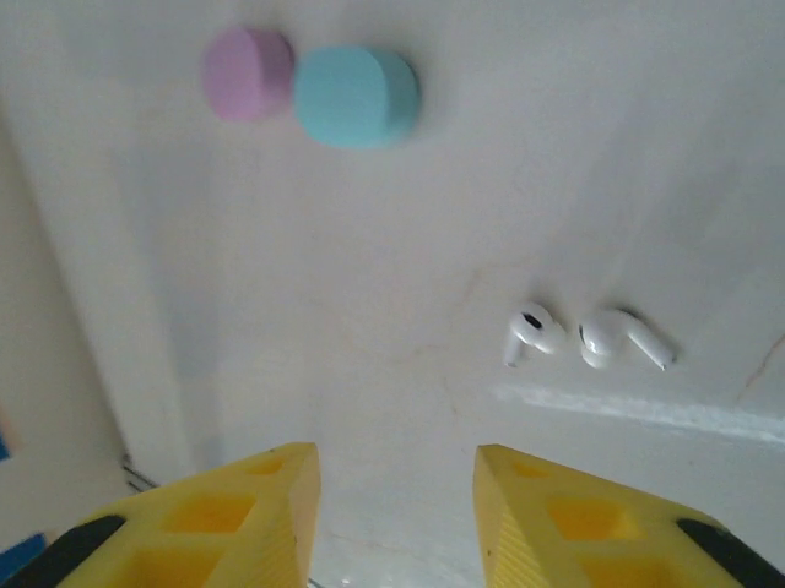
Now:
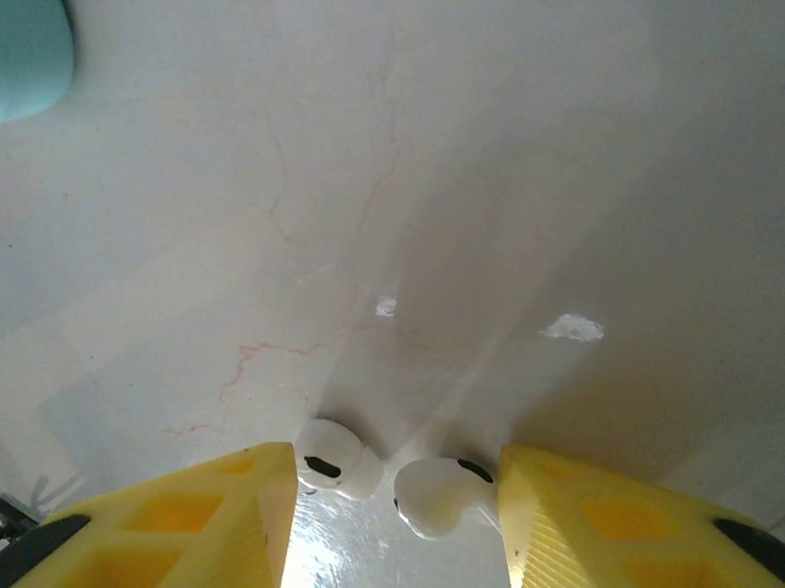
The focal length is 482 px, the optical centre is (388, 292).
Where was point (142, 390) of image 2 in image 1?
[384, 329]
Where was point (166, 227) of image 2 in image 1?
[442, 199]
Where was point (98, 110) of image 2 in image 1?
[418, 139]
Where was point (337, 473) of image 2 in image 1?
[539, 325]
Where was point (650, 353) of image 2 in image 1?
[721, 209]
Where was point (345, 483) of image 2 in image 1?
[544, 335]
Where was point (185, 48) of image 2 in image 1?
[482, 101]
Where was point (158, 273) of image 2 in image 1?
[427, 231]
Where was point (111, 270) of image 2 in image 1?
[391, 237]
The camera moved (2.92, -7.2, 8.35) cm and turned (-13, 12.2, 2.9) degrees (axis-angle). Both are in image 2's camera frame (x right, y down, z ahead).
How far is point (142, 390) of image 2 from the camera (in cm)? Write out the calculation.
Match in image 1: (384, 329)
Lens distortion: small
Corrected for the turn = (384, 329) rotated by (13, -12.2, -2.9) degrees = (278, 221)
Disparity in y = 221 - 390 = -169 px
Pixels from centre = 221 - 292 = -71 px
Depth = (focal length * move down - pixels from centre * move ahead) / disparity = (482 * (-7.2) - (-71) * 8.35) / (-169) = (-3470.4 - (-592.85)) / (-169) = -2877.55 / (-169) = 17.0 cm
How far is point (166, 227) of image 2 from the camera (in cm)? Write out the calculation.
Match in image 1: (442, 199)
Lens distortion: small
Corrected for the turn = (442, 199) rotated by (13, -12.2, -2.9) degrees = (331, 78)
Disparity in x = 331 - 166 = 165 px
Pixels from centre = 331 - 388 = -57 px
Depth = (focal length * move right - pixels from centre * move ahead) / disparity = (482 * 2.92 - (-57) * 8.35) / 165 = (1407.44 - (-475.95)) / 165 = 1883.39 / 165 = 11.4 cm
